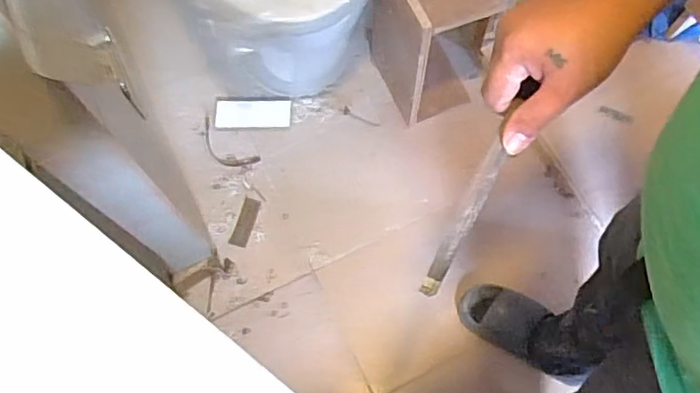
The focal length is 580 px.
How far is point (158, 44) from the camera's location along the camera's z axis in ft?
5.286

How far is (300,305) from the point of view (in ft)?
4.180

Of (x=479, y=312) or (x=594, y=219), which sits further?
(x=594, y=219)

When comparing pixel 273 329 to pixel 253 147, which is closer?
pixel 273 329

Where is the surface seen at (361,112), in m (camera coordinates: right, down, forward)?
(0.028, -0.209, 1.437)

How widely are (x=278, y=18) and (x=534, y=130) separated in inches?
27.38

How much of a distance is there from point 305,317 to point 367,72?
0.626 meters

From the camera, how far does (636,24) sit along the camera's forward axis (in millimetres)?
375

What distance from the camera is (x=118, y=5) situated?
153.7cm

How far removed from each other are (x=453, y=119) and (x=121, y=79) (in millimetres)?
902

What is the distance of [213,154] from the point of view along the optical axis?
1.410 metres

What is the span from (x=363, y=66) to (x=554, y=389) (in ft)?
2.842

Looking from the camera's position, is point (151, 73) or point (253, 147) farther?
point (151, 73)

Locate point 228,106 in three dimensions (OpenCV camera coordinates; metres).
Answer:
(-0.304, -0.224, 1.453)

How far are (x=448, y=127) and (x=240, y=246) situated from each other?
568 mm

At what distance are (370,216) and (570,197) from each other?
18.18 inches

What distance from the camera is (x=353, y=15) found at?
3.538 feet

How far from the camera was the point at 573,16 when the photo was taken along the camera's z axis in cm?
38.0

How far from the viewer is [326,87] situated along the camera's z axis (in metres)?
1.468

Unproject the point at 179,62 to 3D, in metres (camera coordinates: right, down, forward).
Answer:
(-0.482, -0.376, 1.639)

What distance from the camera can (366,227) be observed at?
1340 mm

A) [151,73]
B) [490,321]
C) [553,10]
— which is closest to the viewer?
[553,10]

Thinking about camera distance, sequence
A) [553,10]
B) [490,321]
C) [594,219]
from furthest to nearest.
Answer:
[594,219] > [490,321] > [553,10]
